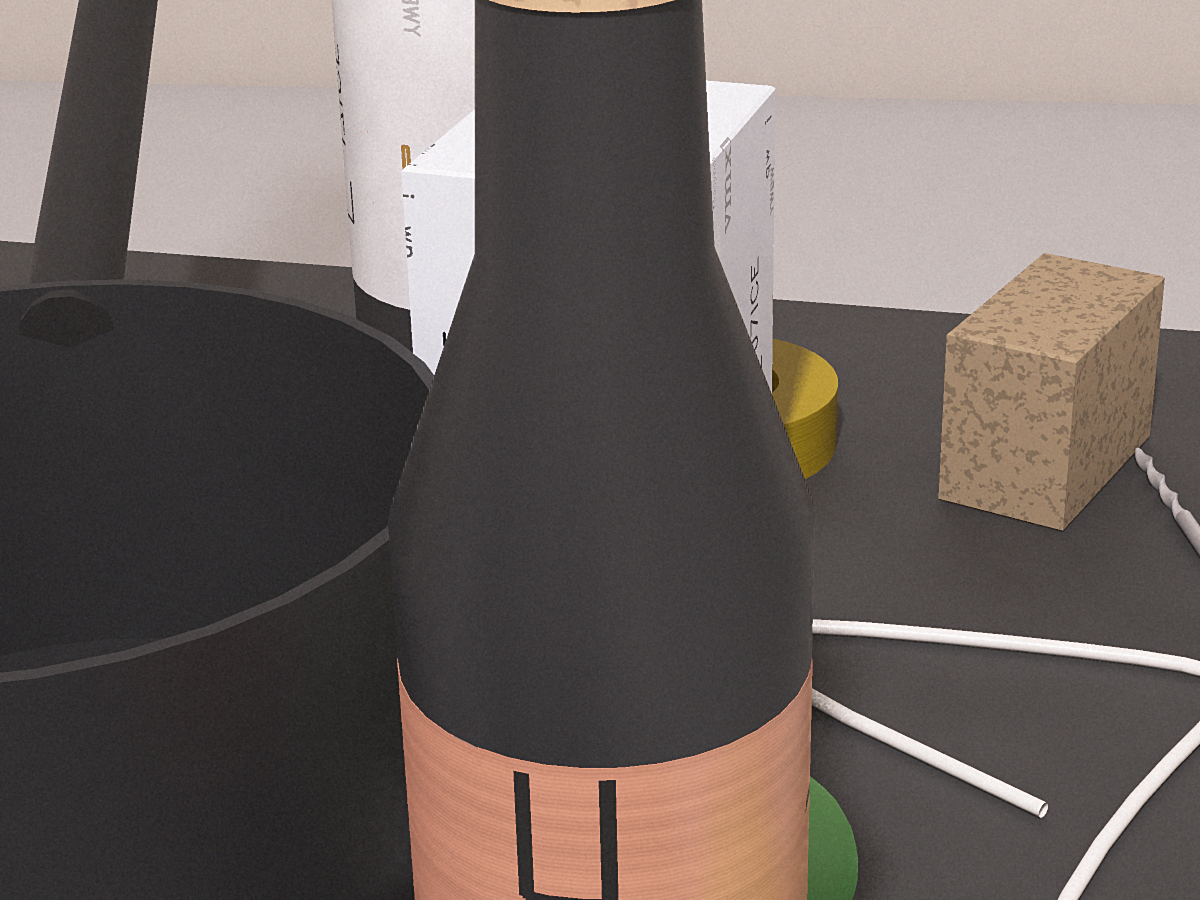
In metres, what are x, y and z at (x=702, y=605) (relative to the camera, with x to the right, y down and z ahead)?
(0.013, 0.020, 0.299)

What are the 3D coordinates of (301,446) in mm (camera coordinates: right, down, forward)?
(-67, -1, 515)

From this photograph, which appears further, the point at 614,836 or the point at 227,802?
the point at 227,802

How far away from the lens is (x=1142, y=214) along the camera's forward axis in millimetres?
2846

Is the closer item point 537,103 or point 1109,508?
point 537,103

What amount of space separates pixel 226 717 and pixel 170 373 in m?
0.152

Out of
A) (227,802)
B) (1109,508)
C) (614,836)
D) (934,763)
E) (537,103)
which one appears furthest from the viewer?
(1109,508)

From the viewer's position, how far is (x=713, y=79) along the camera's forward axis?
3295 mm

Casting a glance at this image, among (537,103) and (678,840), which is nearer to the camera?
(537,103)

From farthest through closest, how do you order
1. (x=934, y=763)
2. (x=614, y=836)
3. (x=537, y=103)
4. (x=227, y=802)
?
(x=934, y=763)
(x=227, y=802)
(x=614, y=836)
(x=537, y=103)

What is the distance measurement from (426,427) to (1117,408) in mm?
343

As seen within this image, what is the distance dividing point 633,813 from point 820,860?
0.408ft

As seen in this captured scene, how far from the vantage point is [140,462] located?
1.745 ft

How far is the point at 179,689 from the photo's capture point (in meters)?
0.379

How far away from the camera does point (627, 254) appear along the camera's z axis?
28.9 centimetres

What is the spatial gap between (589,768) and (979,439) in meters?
0.312

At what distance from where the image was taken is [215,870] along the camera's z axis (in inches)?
15.69

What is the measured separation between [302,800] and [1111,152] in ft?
9.131

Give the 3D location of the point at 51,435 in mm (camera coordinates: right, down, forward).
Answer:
(-126, -3, 528)

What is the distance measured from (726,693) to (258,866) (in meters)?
0.131

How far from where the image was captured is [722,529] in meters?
0.299

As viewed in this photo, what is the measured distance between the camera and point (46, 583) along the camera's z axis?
543 mm

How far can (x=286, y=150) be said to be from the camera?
10.275 ft
